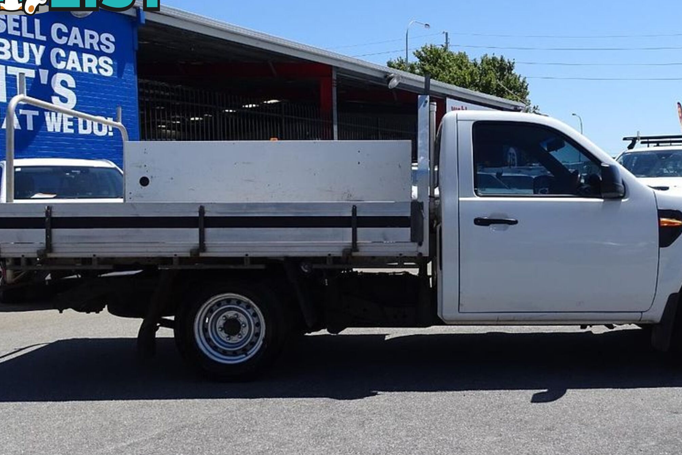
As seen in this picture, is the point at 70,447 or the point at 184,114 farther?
the point at 184,114

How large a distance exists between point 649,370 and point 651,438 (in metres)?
1.79

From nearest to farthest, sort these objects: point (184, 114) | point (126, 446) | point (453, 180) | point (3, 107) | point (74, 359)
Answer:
point (126, 446) → point (453, 180) → point (74, 359) → point (3, 107) → point (184, 114)

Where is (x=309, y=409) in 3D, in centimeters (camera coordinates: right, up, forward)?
(-21, -123, 598)

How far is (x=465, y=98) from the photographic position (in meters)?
28.2

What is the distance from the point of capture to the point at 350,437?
532 centimetres

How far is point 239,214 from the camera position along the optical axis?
6.53 meters

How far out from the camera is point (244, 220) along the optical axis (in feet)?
21.4

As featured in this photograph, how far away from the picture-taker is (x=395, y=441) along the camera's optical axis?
521 cm

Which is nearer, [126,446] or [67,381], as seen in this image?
[126,446]

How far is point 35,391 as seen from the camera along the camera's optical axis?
22.5 feet

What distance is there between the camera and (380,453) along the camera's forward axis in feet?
16.4

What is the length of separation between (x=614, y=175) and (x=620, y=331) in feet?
8.33

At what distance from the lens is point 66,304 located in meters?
6.99

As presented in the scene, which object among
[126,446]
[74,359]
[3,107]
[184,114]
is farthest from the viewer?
[184,114]

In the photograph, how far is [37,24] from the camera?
631 inches

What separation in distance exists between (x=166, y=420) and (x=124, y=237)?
146cm

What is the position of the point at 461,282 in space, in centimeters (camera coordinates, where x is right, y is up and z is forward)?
(90, -41, 649)

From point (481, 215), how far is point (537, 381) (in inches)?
51.7

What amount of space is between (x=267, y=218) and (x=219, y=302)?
2.73ft

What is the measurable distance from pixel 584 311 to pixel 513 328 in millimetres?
2294

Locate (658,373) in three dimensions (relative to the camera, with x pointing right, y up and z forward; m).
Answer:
(2.46, -1.13, 6.65)

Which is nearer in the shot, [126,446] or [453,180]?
[126,446]
